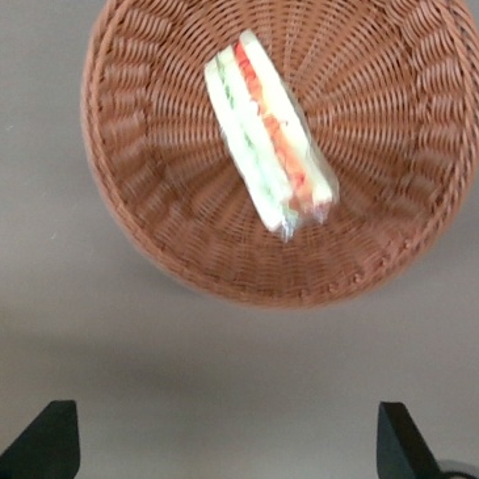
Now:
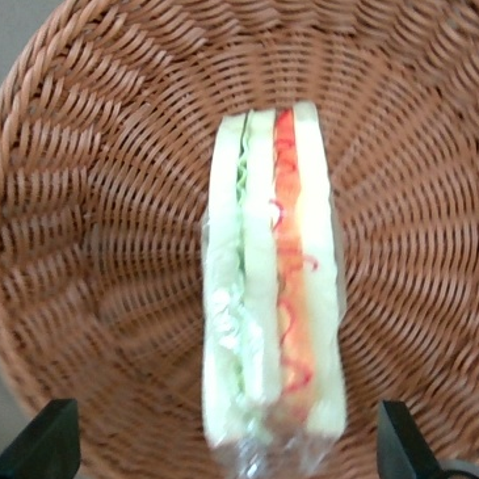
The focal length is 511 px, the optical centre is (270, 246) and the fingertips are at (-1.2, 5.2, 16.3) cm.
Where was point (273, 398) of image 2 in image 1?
[290, 195]
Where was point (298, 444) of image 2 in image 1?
[310, 209]
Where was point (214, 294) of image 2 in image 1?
[242, 164]
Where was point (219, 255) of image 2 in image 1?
[235, 143]
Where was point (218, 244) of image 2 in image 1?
[232, 138]
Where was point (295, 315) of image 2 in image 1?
[285, 152]
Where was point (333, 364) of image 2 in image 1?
[312, 165]
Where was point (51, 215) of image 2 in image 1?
[141, 171]
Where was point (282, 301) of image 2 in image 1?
[277, 149]
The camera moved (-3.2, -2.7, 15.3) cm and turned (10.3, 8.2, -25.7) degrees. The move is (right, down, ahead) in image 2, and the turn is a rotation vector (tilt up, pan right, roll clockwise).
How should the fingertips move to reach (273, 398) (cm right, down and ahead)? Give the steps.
Match in image 1: (290, 195)
Lens distortion: small
Without the rotation = (290, 195) rotated by (-10.3, -8.2, 25.7) degrees = (219, 282)
Disparity in y = 282 - 398 = -116 px
Pixels from centre = 282 - 246 = 36 px
Depth = (focal length * move down - pixels from centre * move ahead) / disparity = (511 * (-2.7) - 36 * 15.3) / (-116) = (-1379.7 - 550.8) / (-116) = -1930.5 / (-116) = 16.6 cm
Right of the camera = (x - centre x) * depth / focal length = (273 - 270) * 16.6 / 511 = 0.1 cm
Down from the camera = (y - centre y) * depth / focal length = (398 - 246) * 16.6 / 511 = 4.9 cm
From the fingertips = (right, down, depth) - fingertips = (0.1, 4.9, 16.6) - (-1.2, 5.2, 16.3) = (1.3, -0.3, 0.3) cm
Between the fingers? yes
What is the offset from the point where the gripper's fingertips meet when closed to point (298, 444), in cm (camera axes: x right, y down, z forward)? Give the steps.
Match in image 1: (310, 209)
Lens distortion: small
Without the rotation = (310, 209) rotated by (-10.3, -8.2, 25.7) degrees = (231, 303)
Disparity in y = 303 - 444 = -141 px
Pixels from centre = 303 - 246 = 57 px
Depth = (focal length * move down - pixels from centre * move ahead) / disparity = (511 * (-2.7) - 57 * 15.3) / (-141) = (-1379.7 - 872.1) / (-141) = -2251.8 / (-141) = 16.0 cm
Right of the camera = (x - centre x) * depth / focal length = (298 - 270) * 16.0 / 511 = 0.9 cm
Down from the camera = (y - centre y) * depth / focal length = (444 - 246) * 16.0 / 511 = 6.2 cm
From the fingertips = (right, down, depth) - fingertips = (0.9, 6.2, 16.0) - (-1.2, 5.2, 16.3) = (2.1, 1.0, -0.3) cm
Between the fingers? maybe
